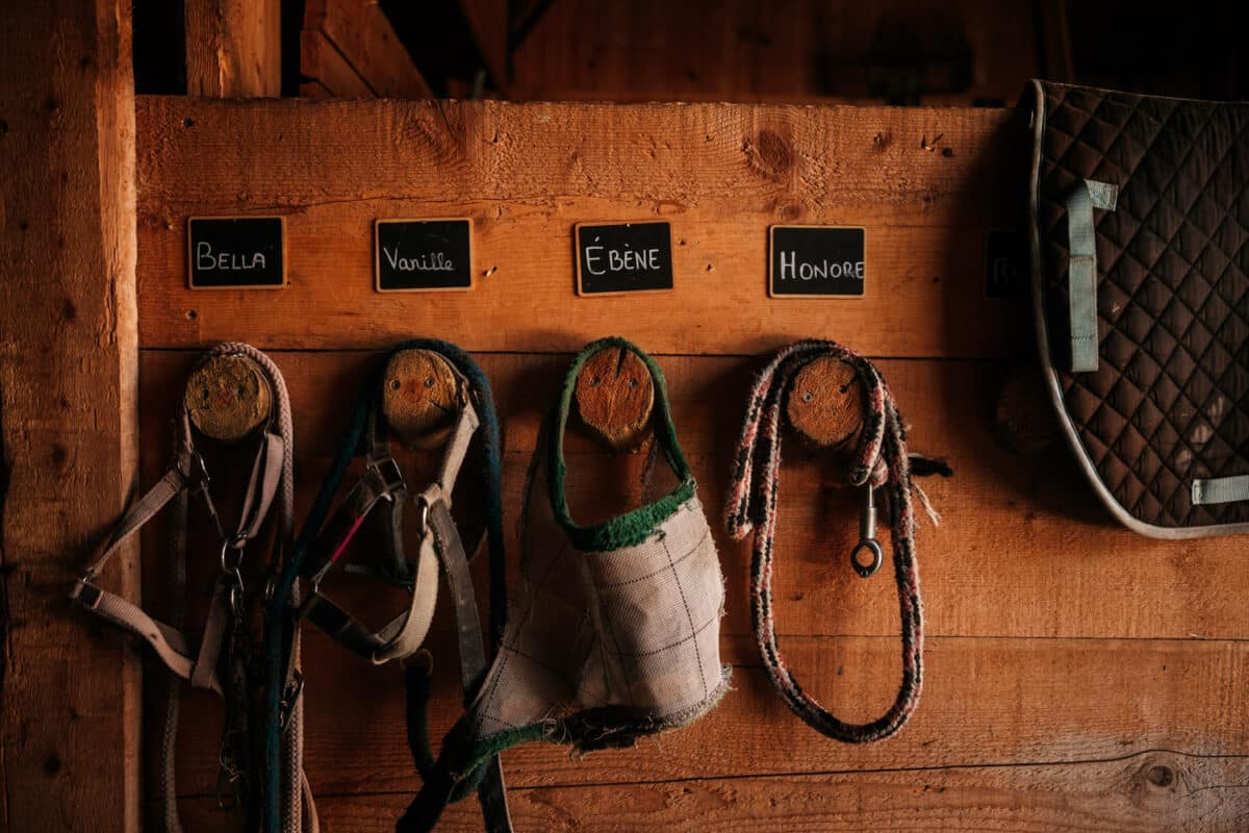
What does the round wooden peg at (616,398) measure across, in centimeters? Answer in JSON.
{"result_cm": 7.1}
